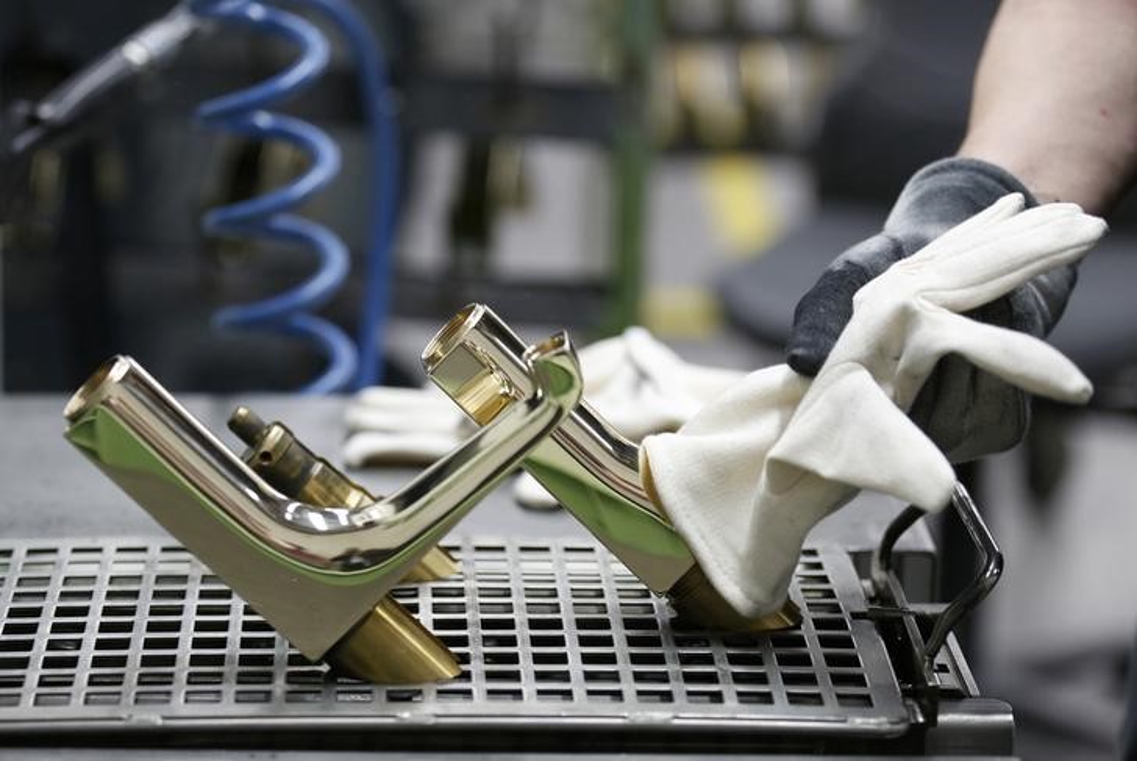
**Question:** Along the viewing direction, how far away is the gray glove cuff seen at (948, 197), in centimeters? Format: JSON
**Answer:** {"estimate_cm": 104.2}

